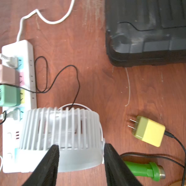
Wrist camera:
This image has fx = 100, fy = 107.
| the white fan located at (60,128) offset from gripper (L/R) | 30 millimeters left. |
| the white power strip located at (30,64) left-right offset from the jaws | 138 millimeters left. |
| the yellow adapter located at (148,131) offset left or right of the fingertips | 115 millimeters right. |
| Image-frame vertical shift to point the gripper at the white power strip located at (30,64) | Up. |
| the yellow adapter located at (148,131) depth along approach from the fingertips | 76 millimeters. |
